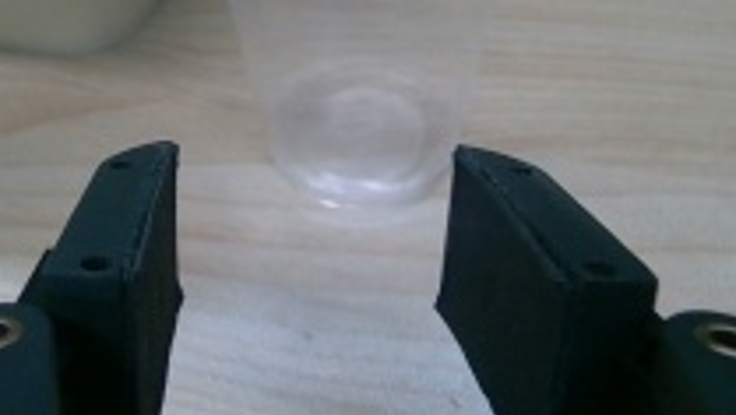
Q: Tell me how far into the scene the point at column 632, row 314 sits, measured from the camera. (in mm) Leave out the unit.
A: 75
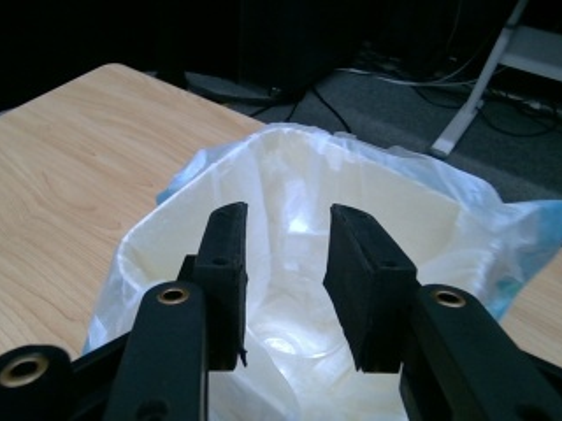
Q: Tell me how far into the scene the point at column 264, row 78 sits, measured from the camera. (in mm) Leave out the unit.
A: 1557
